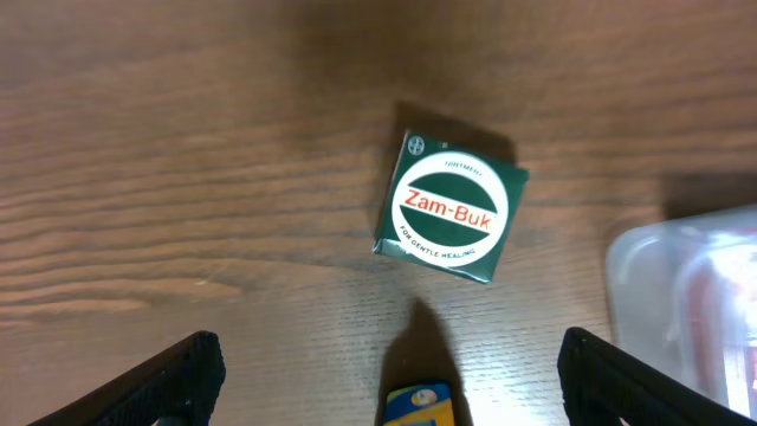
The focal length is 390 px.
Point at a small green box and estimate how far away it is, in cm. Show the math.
Location: (455, 189)
Edge pixels: (389, 190), (509, 227)
Apparent span = √((509 − 389)² + (227 − 190)²) = 126 px
Real span ≈ 6.1 cm
Depth = focal length × real span ÷ apparent span = 390 × 6.1 ÷ 126 = 18.9 cm
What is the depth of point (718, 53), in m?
0.197
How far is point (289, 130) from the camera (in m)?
0.221
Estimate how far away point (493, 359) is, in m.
0.223
